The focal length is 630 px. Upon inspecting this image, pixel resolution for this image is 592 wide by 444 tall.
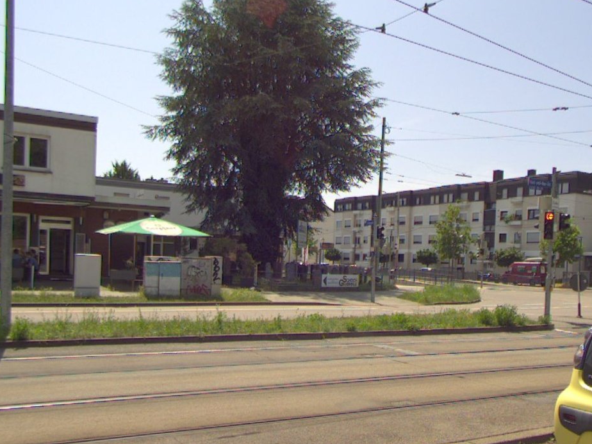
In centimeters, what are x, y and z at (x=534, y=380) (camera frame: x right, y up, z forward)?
(321, -206, 831)

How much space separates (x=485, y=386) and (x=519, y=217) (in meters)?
74.4

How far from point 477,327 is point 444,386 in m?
7.51

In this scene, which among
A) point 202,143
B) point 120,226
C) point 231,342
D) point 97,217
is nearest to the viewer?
point 231,342

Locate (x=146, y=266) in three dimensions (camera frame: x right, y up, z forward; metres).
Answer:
(-5.30, -1.53, 22.41)

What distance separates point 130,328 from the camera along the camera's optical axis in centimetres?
1078

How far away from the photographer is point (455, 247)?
77.5 m

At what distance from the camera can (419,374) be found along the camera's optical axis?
8.47 metres

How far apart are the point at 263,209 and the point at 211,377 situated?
31.0 metres

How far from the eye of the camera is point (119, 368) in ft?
26.6

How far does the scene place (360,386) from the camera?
7.46 metres

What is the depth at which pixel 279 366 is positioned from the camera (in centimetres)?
849

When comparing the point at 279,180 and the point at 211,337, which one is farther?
the point at 279,180

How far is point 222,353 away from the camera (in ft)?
31.3

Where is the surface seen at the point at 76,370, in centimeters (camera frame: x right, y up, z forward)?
(-274, -179, 780)

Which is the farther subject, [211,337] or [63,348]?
[211,337]

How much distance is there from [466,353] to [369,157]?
31.9 metres

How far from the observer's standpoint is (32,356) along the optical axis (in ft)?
28.6

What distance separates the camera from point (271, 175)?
38.6 metres

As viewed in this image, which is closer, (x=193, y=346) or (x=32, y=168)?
(x=193, y=346)

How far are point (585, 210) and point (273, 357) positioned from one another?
238ft

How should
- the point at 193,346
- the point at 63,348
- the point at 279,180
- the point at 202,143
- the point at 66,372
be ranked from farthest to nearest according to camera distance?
the point at 279,180 → the point at 202,143 → the point at 193,346 → the point at 63,348 → the point at 66,372

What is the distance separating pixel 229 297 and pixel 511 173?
213ft
